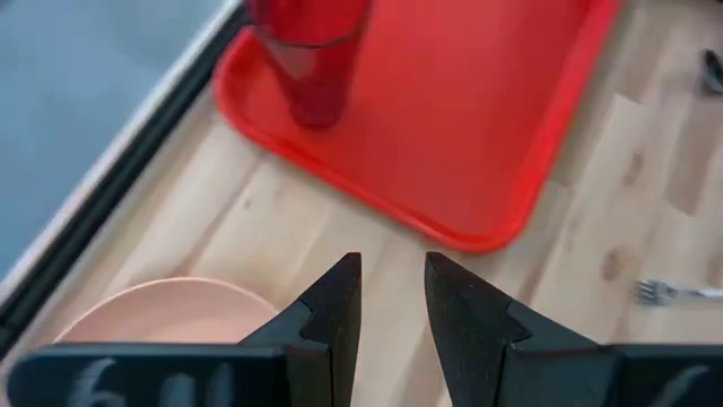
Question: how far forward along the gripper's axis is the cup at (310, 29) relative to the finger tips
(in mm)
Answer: Approx. 249 mm.

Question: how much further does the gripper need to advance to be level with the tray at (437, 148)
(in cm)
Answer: The tray at (437, 148) is 30.0 cm ahead.

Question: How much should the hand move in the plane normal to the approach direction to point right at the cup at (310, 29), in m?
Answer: It's 0.058 m to the left and 0.091 m up in the gripper's frame.

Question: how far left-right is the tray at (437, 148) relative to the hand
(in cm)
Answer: Roughly 6.9 cm to the right.

